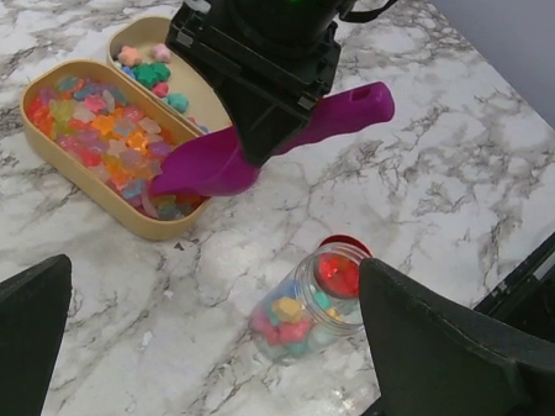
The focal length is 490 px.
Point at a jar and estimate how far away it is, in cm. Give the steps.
Position in the image: (312, 309)
Edge pixels: (289, 272), (347, 336)
Apparent size = √((347 - 289)² + (336 - 272)²) = 86 px
True size ≈ 6.4 cm
Depth = focal length × true size / apparent size = 490 × 6.4 / 86 = 36.5 cm
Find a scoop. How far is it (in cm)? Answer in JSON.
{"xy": [209, 167], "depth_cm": 38.6}
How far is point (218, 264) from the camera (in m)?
0.445
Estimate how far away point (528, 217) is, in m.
0.597
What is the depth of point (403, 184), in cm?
56.1
